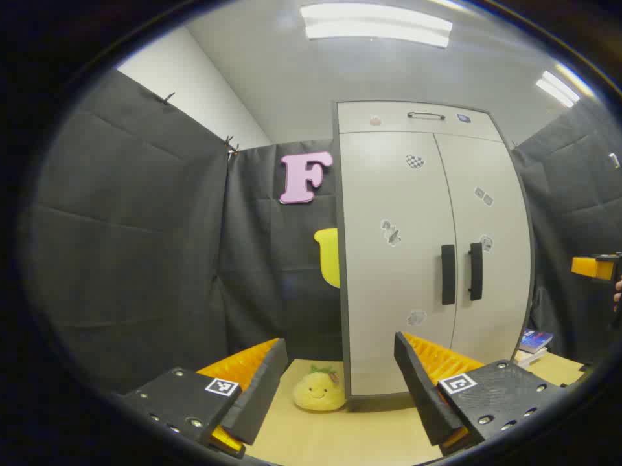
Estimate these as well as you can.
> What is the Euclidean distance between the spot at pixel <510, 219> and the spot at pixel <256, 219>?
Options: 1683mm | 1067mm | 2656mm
1067mm
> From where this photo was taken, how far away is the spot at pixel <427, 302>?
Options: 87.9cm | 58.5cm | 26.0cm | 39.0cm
39.0cm
